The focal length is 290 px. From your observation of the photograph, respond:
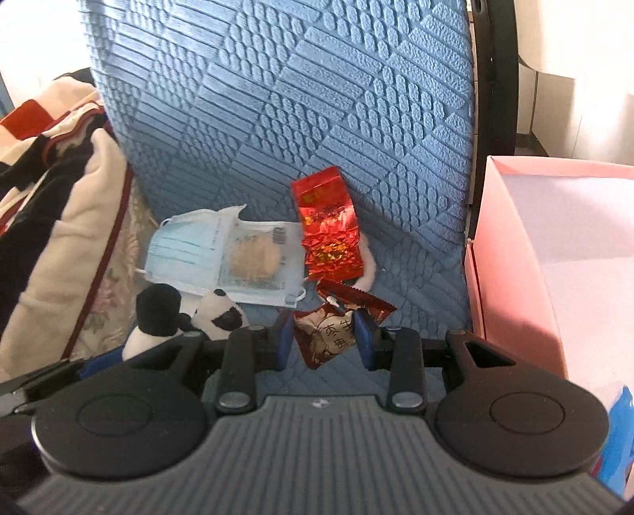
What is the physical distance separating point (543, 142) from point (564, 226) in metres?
0.97

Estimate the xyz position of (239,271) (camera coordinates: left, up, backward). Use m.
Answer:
(0.081, -0.027, -0.277)

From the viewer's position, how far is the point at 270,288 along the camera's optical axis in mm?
276

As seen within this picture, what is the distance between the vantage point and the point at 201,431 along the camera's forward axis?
44 mm

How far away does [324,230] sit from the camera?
0.887 feet

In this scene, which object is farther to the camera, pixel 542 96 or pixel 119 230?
pixel 542 96

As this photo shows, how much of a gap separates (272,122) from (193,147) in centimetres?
9.5

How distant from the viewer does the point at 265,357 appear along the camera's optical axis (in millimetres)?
85

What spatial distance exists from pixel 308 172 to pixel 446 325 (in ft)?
0.59

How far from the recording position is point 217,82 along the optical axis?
210 mm

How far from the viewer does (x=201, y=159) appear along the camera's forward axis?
0.28 metres

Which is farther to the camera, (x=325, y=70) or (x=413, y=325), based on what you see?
(x=413, y=325)

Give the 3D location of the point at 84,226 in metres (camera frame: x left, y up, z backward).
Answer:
(0.250, 0.017, -0.234)

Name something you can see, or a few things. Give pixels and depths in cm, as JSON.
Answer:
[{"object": "printed wrapper", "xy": [258, 254], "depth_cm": 28.1}, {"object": "dark red snack packet", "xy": [329, 333], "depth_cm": 14.3}]

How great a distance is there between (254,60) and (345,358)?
0.807ft

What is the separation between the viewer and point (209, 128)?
0.806 feet

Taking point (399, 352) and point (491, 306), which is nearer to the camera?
point (399, 352)

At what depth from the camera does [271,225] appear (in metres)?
0.31
